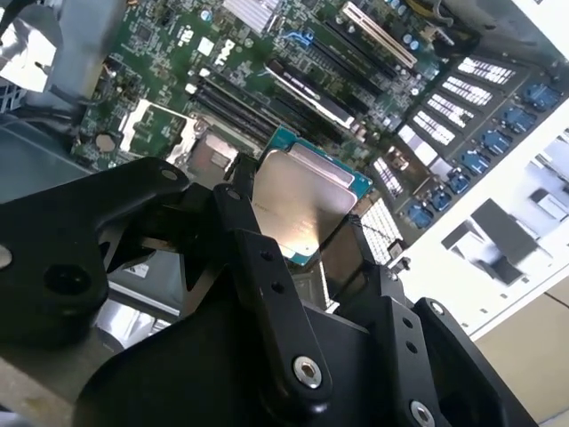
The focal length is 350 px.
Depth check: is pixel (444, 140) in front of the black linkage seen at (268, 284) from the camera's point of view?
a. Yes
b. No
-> b
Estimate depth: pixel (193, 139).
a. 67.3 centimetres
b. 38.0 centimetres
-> b
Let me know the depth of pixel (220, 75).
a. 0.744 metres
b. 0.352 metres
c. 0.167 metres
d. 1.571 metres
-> b
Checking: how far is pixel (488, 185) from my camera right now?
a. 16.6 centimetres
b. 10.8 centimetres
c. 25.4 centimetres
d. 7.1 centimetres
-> c
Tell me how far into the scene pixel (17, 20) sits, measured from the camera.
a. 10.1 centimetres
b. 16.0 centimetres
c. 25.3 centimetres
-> c
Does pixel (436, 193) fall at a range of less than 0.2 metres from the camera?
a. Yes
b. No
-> b
